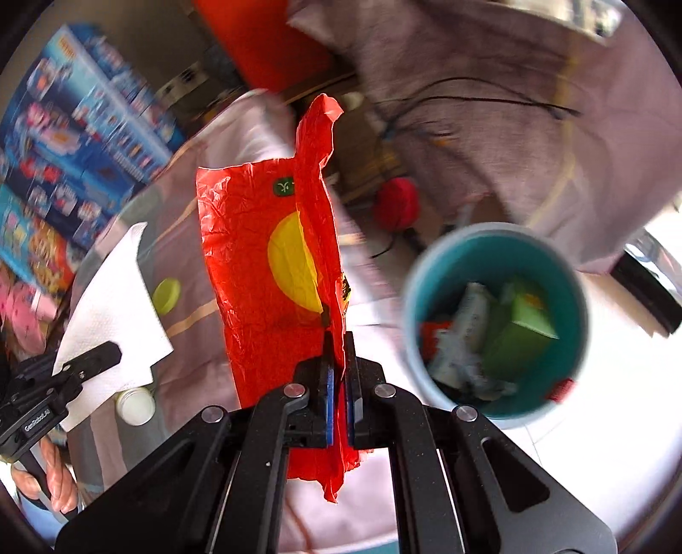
**Question:** Looking at this photo, what's the depth of the white bottle at pixel (135, 406)? Answer in centimetres.
**Answer:** approx. 22.7 centimeters

**Question:** Between pixel (377, 393) and pixel (466, 160), which is at greater depth?
**Answer:** pixel (466, 160)

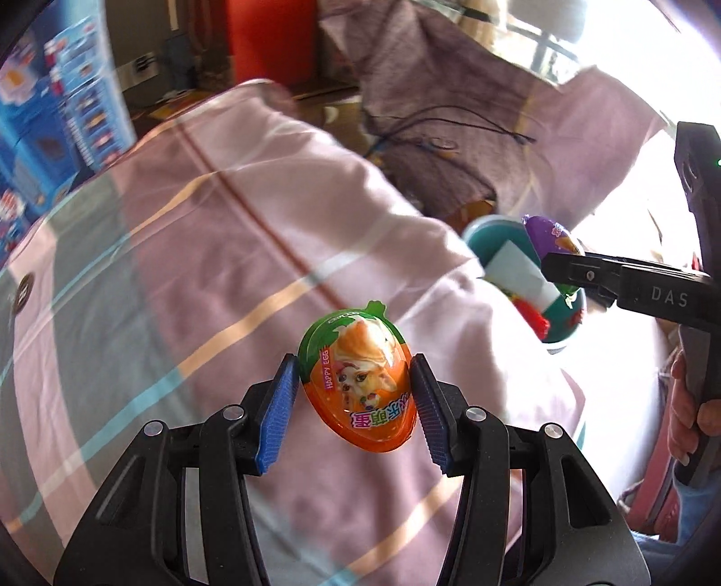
**Question:** Looking at this photo, what's the depth of the bin at pixel (482, 226)? Answer in centimetres.
**Answer:** approx. 39.4 centimeters

**Question:** Between the plaid bed cover at pixel (203, 280) and the purple egg at pixel (548, 235), which is at greater depth?
**Answer:** the plaid bed cover

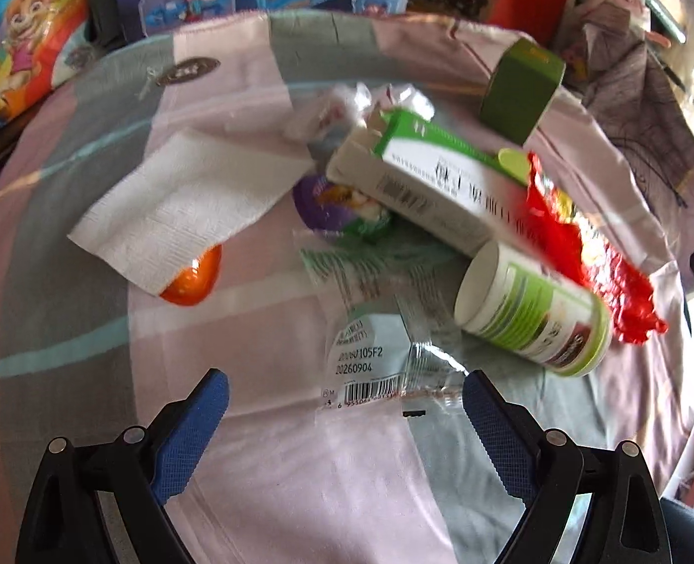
**Question:** Looking at this photo, what's the depth of the white bottle at pixel (536, 312)? Answer in centimetres.
**Answer:** approx. 12.6 centimeters

**Question:** Between the long green-white carton at pixel (422, 187) and the checked cloth at pixel (303, 490), which is at greater depth?
**Answer:** the long green-white carton

